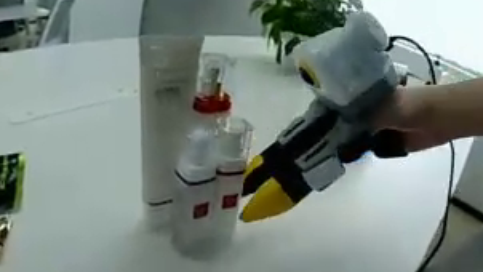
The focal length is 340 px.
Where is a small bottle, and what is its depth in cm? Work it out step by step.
Position in the image: (195, 168)
Opposite edges: (175, 191), (215, 193)
Span in the image = √((215 - 175)² + (193 - 191)²) = 40 px
Real span ≈ 3.4 cm
Depth = focal length · real span / span in the image = 340 · 3.4 / 40 = 28.9 cm
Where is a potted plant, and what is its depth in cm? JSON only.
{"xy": [295, 16], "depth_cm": 95.9}
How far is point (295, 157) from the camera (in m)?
0.326
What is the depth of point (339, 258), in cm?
34.6
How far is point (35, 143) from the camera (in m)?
0.422
